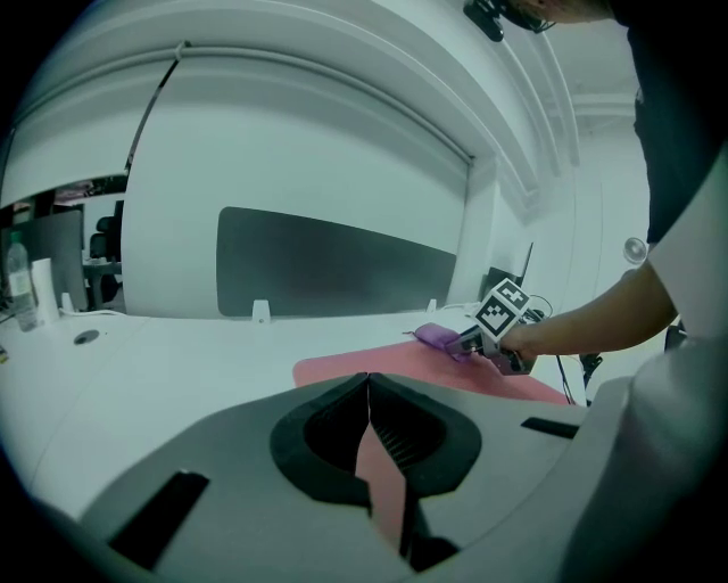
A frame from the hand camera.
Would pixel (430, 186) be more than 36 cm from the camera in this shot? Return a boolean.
True
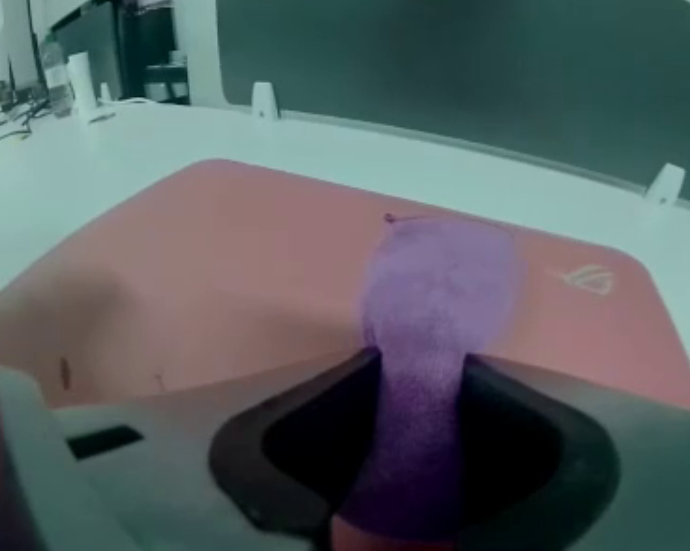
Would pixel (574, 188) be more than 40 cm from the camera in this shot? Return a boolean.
False
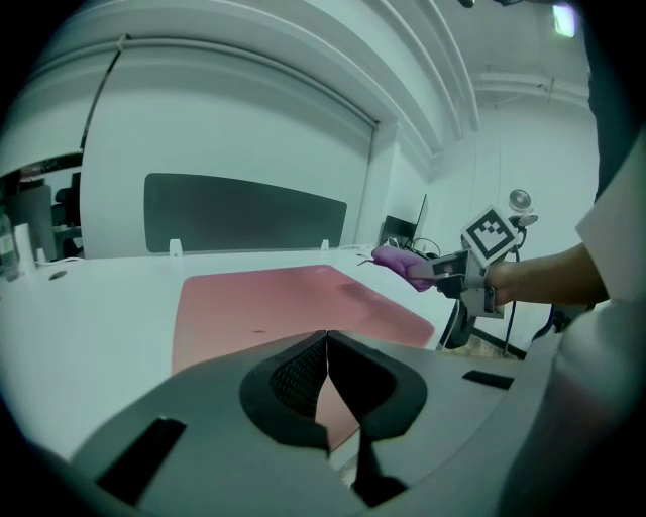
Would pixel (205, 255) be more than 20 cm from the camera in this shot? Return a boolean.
True
